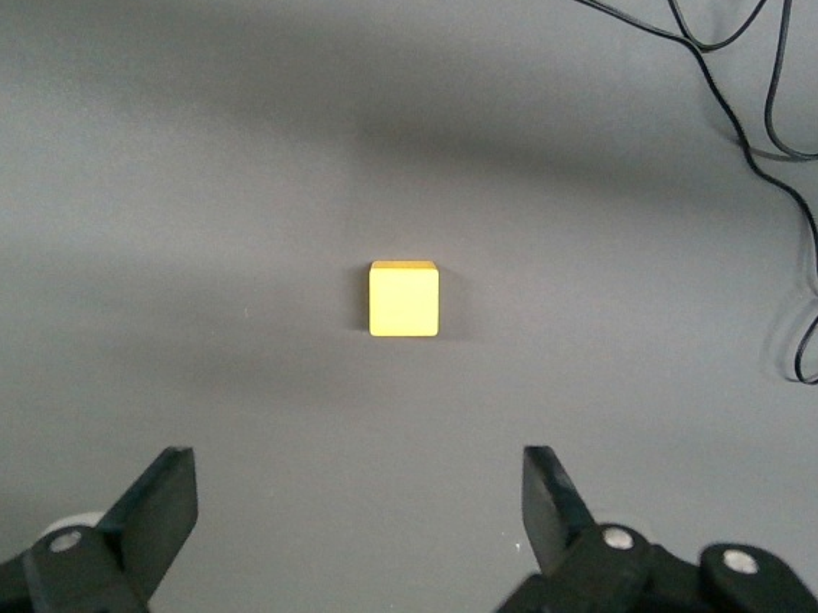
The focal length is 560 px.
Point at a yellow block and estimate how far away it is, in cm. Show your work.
Position in the image: (401, 287)
Endpoints: (403, 261), (403, 335)
Span in pixels = 335 - 261 = 74 px
Physical span ≈ 5.4 cm
Distance = focal length · physical span / span in pixels = 560 · 5.4 / 74 = 40.9 cm
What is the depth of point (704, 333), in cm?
46.1
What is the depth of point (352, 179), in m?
0.448
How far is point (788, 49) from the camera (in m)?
0.434
